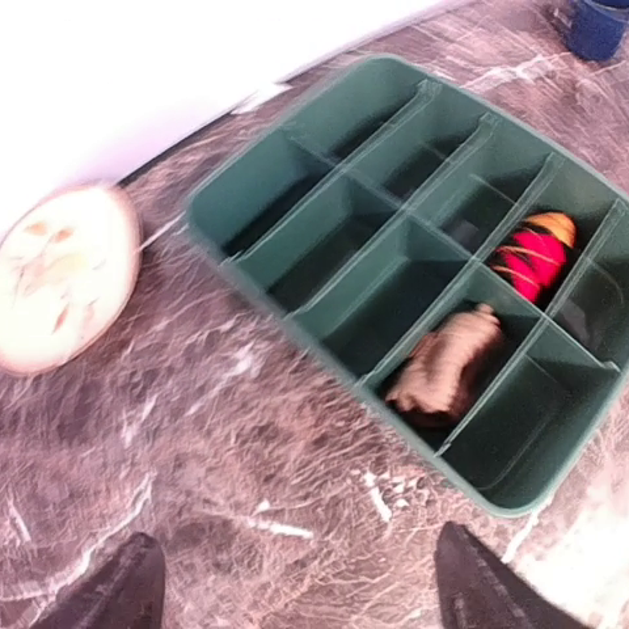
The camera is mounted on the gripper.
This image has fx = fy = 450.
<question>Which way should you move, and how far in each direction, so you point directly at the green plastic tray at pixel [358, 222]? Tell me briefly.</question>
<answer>2.1 in right and 0.4 in up in the gripper's frame.</answer>
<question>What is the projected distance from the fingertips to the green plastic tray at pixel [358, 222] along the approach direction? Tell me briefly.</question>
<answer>Approx. 12.1 in.</answer>
